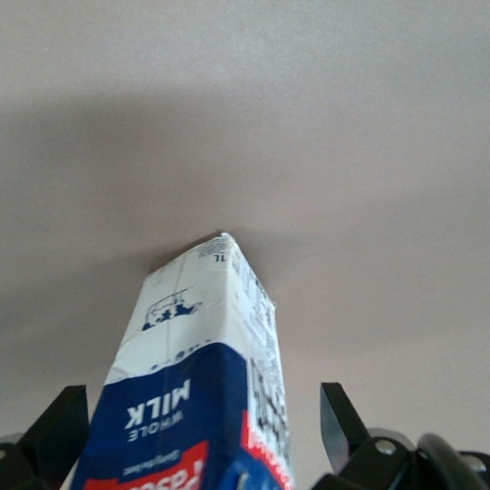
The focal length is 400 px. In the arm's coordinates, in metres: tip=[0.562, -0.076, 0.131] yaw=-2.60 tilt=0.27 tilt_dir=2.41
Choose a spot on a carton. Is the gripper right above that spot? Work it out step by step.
Carton: at (196, 398)
Going straight down, the gripper lands at: (198, 262)
Offset right in the picture ≈ -0.003 m
Offset up in the picture ≈ 0.016 m (measured parallel to the ground, though from here the point appears below the landing spot)
Picture right, in the arm's axes = (cos(yaw), sin(yaw)) = (cos(-2.60), sin(-2.60)) = (-0.857, -0.516)
Picture up, in the arm's axes = (-sin(yaw), cos(yaw)) = (0.516, -0.857)
Move = offset right × picture right + offset up × picture up = -0.003 × (-0.857, -0.516) + 0.016 × (0.516, -0.857) = (0.011, -0.012) m
Goal = tip + move = (0.562, -0.076) + (0.011, -0.012) = (0.573, -0.088) m
Length of the move = √(0.011² + (-0.012)²) = 0.016 m
Lined up (within 0.02 m)? 0.016 < 0.02, so yes
